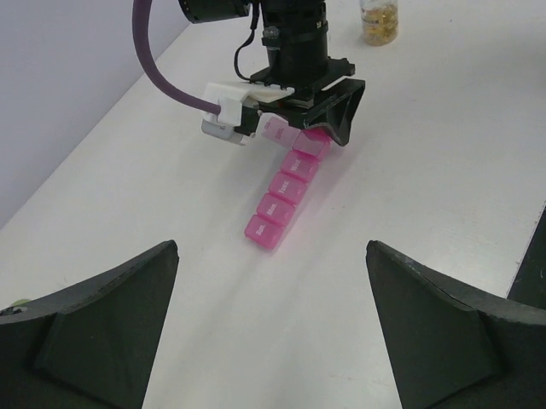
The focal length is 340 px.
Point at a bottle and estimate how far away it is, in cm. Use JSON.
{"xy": [380, 13], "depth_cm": 45.3}
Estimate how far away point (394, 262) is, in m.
0.12
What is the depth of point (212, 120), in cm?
27.9
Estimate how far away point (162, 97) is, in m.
0.61
